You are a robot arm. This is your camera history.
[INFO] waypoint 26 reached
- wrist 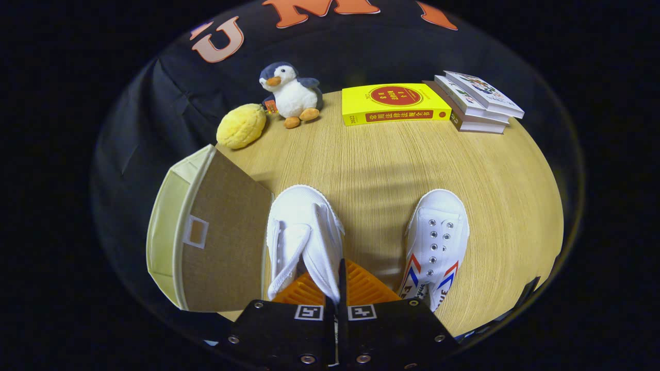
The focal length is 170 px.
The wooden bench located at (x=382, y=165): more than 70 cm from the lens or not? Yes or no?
No
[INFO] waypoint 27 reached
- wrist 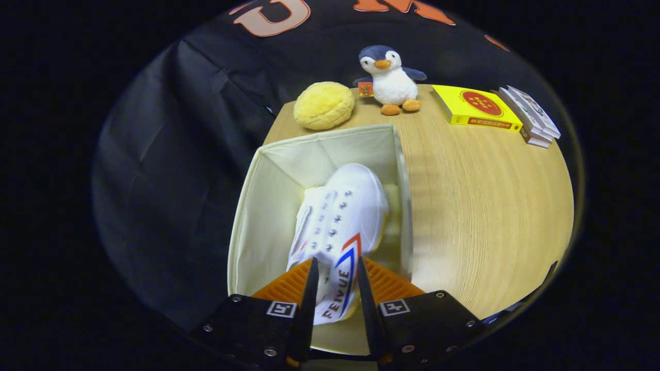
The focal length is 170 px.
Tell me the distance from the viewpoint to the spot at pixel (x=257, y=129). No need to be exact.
~84 cm
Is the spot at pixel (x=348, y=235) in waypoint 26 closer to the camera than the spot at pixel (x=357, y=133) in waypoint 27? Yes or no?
No
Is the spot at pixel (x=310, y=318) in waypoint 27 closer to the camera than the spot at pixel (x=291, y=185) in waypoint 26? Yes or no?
Yes
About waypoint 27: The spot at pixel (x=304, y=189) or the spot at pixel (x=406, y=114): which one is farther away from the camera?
The spot at pixel (x=406, y=114)
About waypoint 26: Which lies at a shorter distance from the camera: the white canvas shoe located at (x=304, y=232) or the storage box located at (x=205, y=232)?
The white canvas shoe
